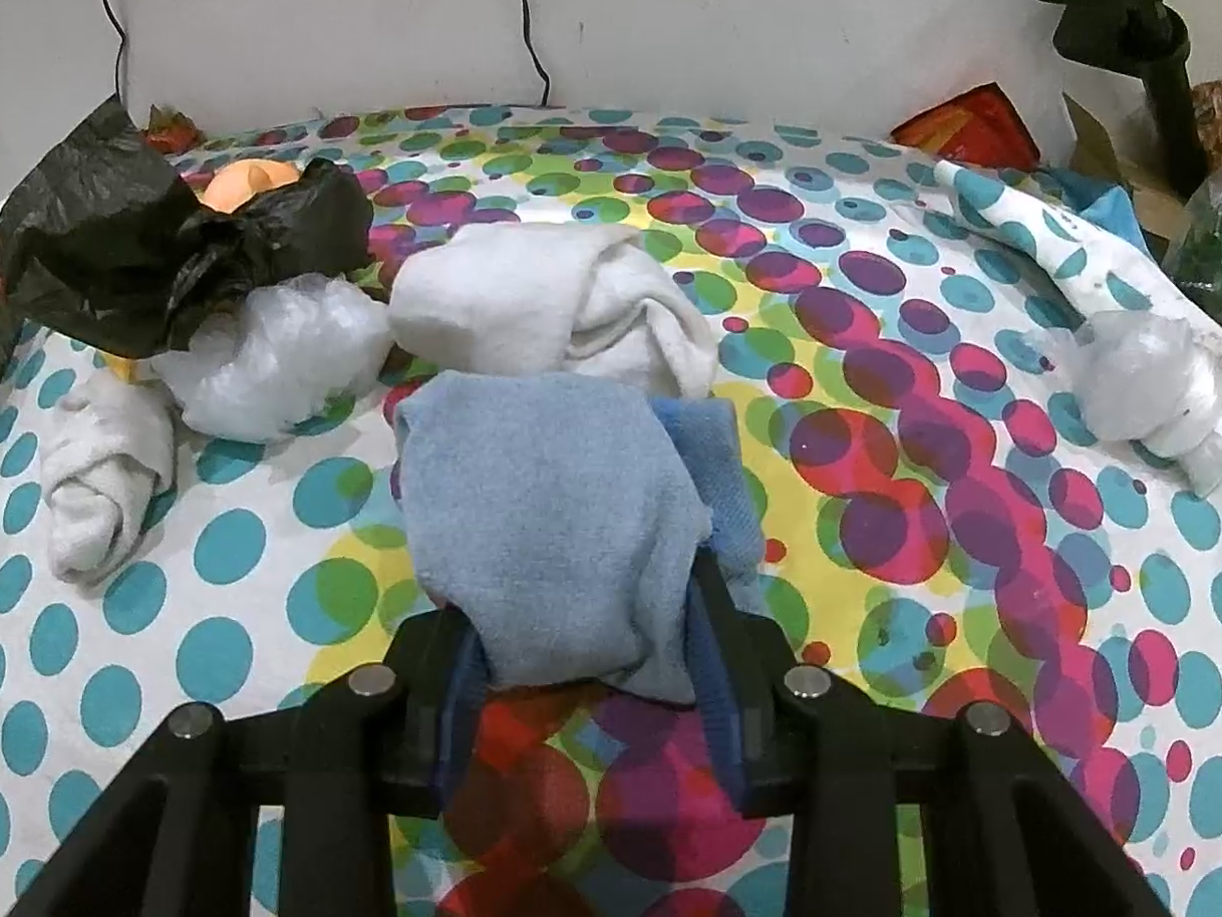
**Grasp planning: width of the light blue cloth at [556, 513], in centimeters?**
5.2

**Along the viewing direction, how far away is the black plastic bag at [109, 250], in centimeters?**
11.2

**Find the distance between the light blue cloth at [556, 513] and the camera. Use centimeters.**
10.4

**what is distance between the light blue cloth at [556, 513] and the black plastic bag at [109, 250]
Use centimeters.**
12.3

